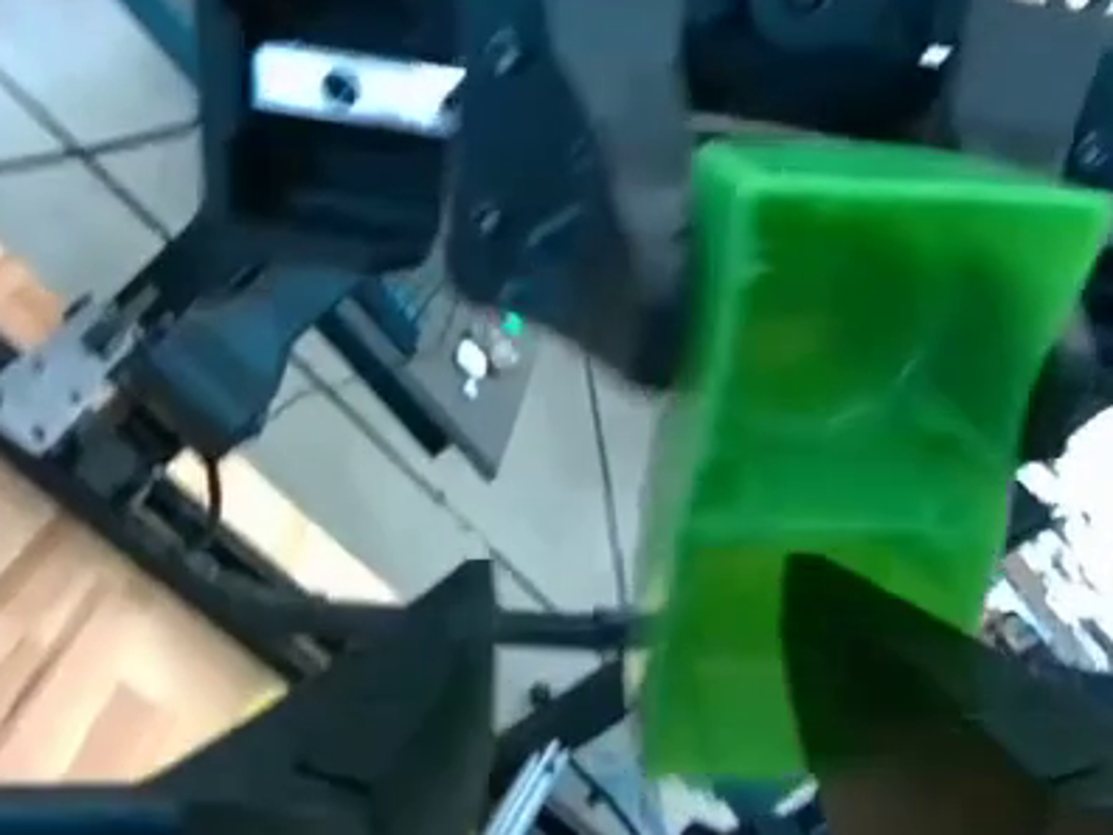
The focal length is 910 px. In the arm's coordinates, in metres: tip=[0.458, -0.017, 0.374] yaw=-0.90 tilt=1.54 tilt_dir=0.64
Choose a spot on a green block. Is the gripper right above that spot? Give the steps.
Green block: at (897, 257)
Going straight down, the gripper lands at: (648, 592)
Offset right in the image ~ -0.017 m (measured parallel to the ground, though from here the point appears right of the landing spot)
Offset up in the image ~ -0.005 m (measured parallel to the ground, though from here the point appears above the landing spot)
Image right, in the arm's axes = (cos(yaw), sin(yaw)) = (cos(-0.90), sin(-0.90)) = (0.622, -0.783)
Image up, in the arm's axes = (-sin(yaw), cos(yaw)) = (0.783, 0.622)
Move = offset right * image right + offset up * image up = -0.017 * (0.622, -0.783) + (-0.005) * (0.783, 0.622) = (-0.014, 0.010) m
Target = tip + move = (0.458, -0.017) + (-0.014, 0.010) = (0.444, -0.007) m
Distance to move = sqrt((-0.014)**2 + 0.010**2) = 0.017 m
Lined up (within 0.02 m)? 0.017 < 0.02, so yes
